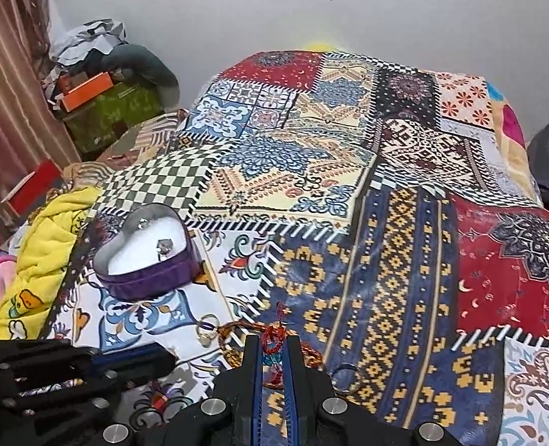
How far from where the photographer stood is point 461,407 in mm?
115

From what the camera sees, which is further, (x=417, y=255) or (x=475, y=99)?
(x=475, y=99)

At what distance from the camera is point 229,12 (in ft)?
4.253

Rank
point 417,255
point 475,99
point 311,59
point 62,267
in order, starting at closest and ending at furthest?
point 417,255
point 62,267
point 475,99
point 311,59

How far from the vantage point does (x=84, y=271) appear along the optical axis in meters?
0.296

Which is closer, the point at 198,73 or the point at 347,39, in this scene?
the point at 347,39

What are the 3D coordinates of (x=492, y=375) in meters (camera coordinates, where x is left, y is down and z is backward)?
(-0.118, 0.075, -0.120)

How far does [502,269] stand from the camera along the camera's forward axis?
7.14 inches

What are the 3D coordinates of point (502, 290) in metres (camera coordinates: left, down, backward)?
(-0.156, 0.039, -0.167)

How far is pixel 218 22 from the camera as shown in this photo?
134.7 cm

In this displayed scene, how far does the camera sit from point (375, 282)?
0.756 feet

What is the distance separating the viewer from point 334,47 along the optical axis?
4.214 ft

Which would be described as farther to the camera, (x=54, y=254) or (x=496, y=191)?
(x=54, y=254)

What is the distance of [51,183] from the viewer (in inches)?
42.17

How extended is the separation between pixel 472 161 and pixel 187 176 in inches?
18.87

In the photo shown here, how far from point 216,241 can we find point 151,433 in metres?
0.244

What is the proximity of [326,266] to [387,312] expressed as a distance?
0.062m

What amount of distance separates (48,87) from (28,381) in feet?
6.764

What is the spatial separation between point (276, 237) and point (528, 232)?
8.73 inches

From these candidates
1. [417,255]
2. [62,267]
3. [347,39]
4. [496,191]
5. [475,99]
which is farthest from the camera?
[347,39]

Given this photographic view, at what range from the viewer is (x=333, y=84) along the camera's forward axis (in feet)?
2.183

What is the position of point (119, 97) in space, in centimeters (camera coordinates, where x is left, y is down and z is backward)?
(82.6, -71.7, -145.4)
